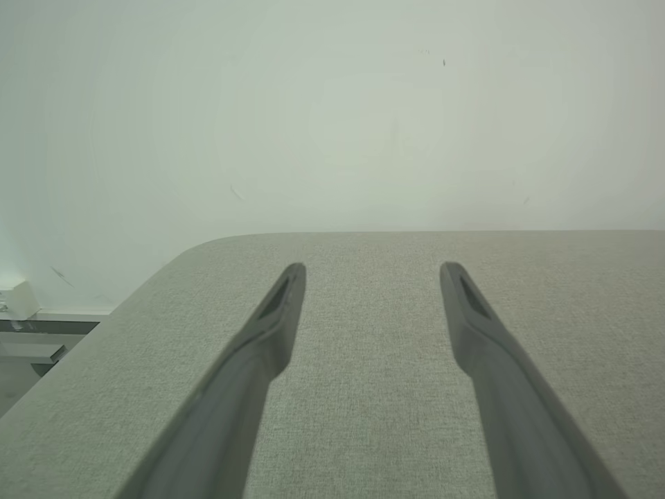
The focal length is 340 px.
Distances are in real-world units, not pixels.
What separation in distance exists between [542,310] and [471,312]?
27.3 centimetres

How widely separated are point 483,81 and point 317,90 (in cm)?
29.3

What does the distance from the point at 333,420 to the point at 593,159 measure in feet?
2.237

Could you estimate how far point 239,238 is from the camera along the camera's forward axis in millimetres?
557

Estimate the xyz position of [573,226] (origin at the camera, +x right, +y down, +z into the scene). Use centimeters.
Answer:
(49.9, -5.0, 64.1)

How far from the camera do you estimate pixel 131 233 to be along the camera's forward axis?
2.530 feet

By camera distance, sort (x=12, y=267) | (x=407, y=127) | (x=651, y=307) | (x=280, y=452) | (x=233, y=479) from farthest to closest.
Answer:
(x=12, y=267) → (x=407, y=127) → (x=651, y=307) → (x=280, y=452) → (x=233, y=479)

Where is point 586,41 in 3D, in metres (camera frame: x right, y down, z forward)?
(0.430, -0.356, 0.521)

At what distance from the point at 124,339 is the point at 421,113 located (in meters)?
0.562

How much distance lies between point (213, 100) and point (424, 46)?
0.389 metres

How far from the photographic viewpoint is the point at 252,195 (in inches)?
27.71

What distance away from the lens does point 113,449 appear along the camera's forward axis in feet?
0.765

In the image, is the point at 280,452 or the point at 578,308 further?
the point at 578,308

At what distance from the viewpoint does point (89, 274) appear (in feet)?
2.718

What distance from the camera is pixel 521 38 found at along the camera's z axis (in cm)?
53.5

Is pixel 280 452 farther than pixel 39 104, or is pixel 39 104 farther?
pixel 39 104

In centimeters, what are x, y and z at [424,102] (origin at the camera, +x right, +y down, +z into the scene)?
(16.5, -26.5, 59.4)

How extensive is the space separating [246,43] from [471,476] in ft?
2.242

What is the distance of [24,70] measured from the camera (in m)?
0.663

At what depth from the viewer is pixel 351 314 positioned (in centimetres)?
32.5

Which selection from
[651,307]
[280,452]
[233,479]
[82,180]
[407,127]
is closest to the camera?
[233,479]

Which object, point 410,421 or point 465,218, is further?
point 465,218

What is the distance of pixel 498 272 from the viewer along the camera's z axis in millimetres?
364
